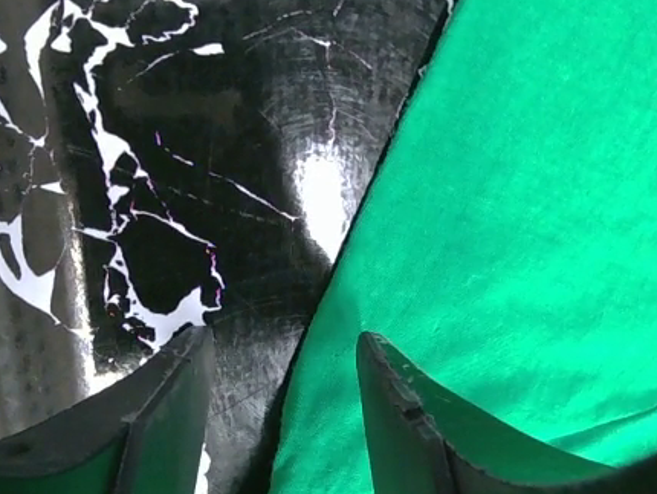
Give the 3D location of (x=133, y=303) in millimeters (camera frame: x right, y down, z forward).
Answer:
(-47, 14, 142)

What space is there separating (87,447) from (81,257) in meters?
0.075

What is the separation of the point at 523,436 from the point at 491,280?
0.269 feet

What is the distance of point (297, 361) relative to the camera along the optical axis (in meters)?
0.157

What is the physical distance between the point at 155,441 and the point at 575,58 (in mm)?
129

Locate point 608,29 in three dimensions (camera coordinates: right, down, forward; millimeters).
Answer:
(67, -52, 148)

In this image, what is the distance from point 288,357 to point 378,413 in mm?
43

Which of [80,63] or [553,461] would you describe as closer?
[553,461]

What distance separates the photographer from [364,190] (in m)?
0.147

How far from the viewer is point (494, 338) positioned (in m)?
0.168

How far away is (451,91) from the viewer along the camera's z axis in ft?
0.472

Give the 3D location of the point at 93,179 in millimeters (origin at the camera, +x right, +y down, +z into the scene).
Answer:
(-53, -15, 130)

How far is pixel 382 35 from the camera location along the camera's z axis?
0.448 feet

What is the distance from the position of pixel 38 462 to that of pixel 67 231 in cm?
8.2

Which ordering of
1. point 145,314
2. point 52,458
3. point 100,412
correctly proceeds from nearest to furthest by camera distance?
point 52,458 < point 100,412 < point 145,314

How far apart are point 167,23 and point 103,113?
0.024 meters

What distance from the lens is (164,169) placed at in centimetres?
13.4

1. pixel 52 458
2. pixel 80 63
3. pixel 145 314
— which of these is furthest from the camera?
pixel 145 314

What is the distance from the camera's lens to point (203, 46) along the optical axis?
12.8 centimetres

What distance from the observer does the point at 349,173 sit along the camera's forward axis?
145 millimetres

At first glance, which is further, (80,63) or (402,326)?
(402,326)

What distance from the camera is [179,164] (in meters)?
0.134

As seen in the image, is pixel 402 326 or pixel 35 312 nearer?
pixel 35 312
